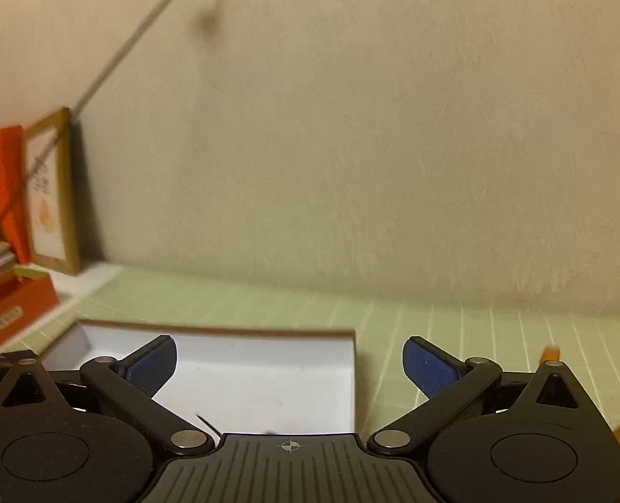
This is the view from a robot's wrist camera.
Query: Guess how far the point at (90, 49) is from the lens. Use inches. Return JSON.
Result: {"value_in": 19.0}
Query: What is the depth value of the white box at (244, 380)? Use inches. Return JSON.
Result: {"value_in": 12.2}
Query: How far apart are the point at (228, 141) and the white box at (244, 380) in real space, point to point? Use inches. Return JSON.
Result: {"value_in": 12.6}
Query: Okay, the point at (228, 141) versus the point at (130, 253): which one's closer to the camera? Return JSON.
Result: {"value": "point at (228, 141)"}
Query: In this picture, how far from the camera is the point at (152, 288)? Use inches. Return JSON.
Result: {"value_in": 19.6}
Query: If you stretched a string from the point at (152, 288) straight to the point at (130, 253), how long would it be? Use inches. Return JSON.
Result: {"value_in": 6.7}
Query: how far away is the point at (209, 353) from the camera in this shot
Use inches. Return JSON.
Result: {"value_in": 13.0}
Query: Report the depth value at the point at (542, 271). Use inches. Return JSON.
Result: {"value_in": 14.4}
